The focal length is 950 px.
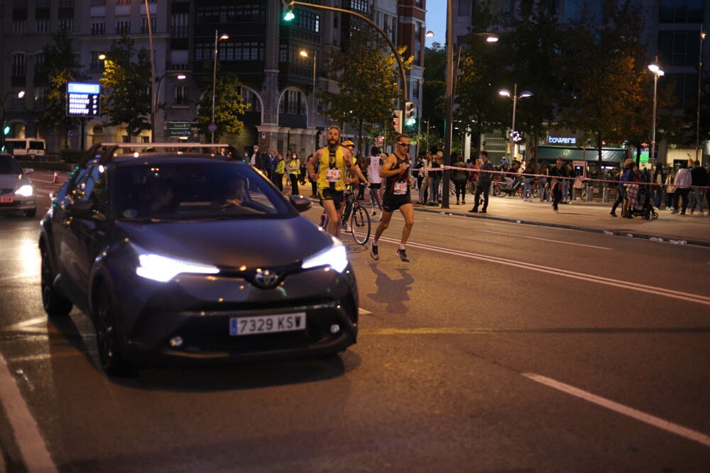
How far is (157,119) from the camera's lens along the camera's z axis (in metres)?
78.7

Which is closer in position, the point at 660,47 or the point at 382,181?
the point at 382,181

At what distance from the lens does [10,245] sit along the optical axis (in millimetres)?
15141

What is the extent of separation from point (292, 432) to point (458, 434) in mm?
911

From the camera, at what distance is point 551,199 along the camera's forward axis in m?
38.0

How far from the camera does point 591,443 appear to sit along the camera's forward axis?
16.6 ft

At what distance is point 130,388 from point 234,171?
2.27 m

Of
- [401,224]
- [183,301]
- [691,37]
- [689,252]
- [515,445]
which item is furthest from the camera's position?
[691,37]

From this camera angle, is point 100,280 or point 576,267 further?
point 576,267

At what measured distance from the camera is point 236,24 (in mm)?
73938

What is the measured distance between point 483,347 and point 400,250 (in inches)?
244

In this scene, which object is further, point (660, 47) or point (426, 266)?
point (660, 47)

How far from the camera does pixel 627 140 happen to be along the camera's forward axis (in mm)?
61500

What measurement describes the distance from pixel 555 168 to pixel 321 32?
1777 inches

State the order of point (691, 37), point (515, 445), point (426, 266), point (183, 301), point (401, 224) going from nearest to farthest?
point (515, 445)
point (183, 301)
point (426, 266)
point (401, 224)
point (691, 37)

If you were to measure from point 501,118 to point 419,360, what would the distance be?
5057 centimetres

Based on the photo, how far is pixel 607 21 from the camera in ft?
172

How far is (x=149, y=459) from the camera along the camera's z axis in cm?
477

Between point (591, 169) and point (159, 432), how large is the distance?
61974 millimetres

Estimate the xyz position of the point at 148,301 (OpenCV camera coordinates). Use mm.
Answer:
(-1299, 411, 5961)

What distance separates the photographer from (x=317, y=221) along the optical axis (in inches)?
867

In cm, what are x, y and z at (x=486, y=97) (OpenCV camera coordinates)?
(764, -807, 5491)

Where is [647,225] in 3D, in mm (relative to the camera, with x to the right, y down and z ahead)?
(7717, -299, 24938)
